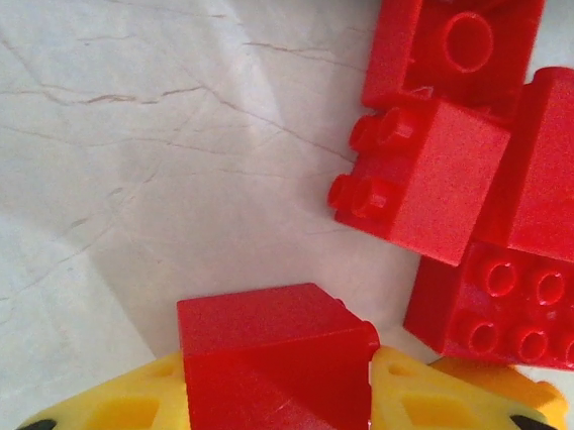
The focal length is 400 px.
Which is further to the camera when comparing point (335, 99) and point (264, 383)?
point (335, 99)

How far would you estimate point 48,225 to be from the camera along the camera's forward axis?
9.4cm

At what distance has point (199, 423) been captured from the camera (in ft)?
0.196

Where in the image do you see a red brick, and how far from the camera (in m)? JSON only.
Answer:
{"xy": [263, 350], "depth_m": 0.077}

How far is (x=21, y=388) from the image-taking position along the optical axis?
0.097 meters

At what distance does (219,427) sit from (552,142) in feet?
0.303

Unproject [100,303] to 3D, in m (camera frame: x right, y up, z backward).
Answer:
(-0.048, -0.023, -0.099)

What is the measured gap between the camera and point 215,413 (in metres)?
0.071

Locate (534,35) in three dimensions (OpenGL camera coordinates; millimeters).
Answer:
(56, 41, -92)

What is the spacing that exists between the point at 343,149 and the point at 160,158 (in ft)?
0.159

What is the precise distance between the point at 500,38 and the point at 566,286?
0.224ft

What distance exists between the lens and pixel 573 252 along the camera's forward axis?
9.4 centimetres

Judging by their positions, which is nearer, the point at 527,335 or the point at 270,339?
the point at 270,339

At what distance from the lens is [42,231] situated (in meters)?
0.094

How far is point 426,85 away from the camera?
0.094 meters

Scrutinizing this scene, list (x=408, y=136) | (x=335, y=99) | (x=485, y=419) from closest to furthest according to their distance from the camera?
(x=485, y=419) < (x=408, y=136) < (x=335, y=99)

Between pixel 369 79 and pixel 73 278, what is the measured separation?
9.0 cm

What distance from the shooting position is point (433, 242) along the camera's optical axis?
3.33 inches
